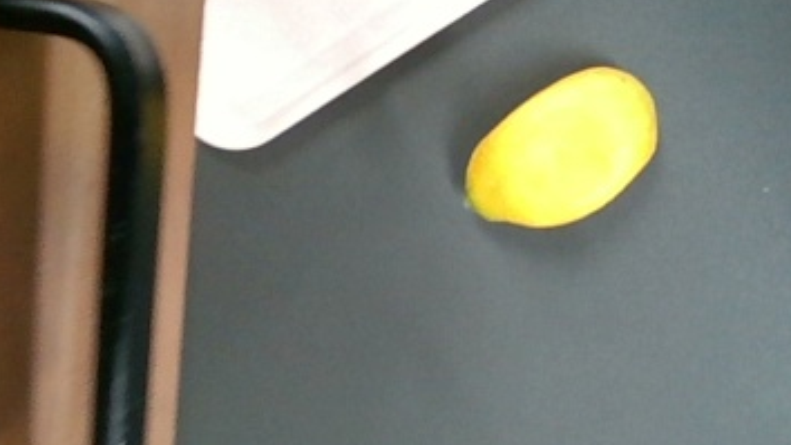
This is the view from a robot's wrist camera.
Prompt: To reach the thin black bar handle, does the lemon need to go left or right, judging by the image?
Response: left

Prompt: Relative to where the thin black bar handle is, is the lemon closer to the lens or farther from it?
Response: farther

Prompt: From what you can see, is the lemon narrow enough to fit between fingers opened to 100 millimeters? True or false?
Response: True.

